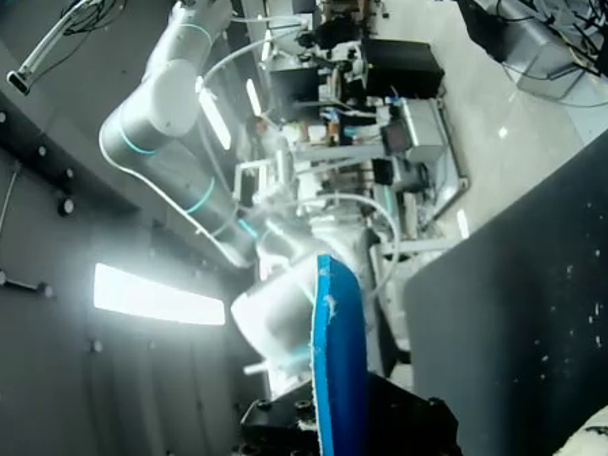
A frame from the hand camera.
Query: If I'm looking through this camera, how far away is the spot at pixel (x=253, y=167)?
(A) 1.52 m
(B) 1.06 m
(C) 2.19 m
(D) 0.73 m
Result: C
Query: How much distance separates the camera from the spot at pixel (x=558, y=124)?
(A) 0.36 m
(B) 1.47 m
(C) 0.72 m
(D) 2.99 m
Result: C
Query: What's the camera depth reading for the spot at pixel (x=240, y=75)?
(A) 10.07 m
(B) 4.97 m
Result: B
Query: Report the depth value at the spot at pixel (x=391, y=202).
(A) 4.45 m
(B) 3.13 m
Result: B
Query: whats closer to the camera the spot at pixel (x=410, y=310) or the spot at pixel (x=158, y=249)
(A) the spot at pixel (x=158, y=249)
(B) the spot at pixel (x=410, y=310)
Result: B
Query: Can you tell how far the spot at pixel (x=181, y=380) is from the camera?
(A) 3.22 m
(B) 5.39 m
Result: A
Query: How long would a straight line from the spot at pixel (x=253, y=167) to the spot at pixel (x=410, y=310) be?
(A) 0.95 m
(B) 3.58 m
(C) 1.84 m
(D) 6.94 m
Result: C
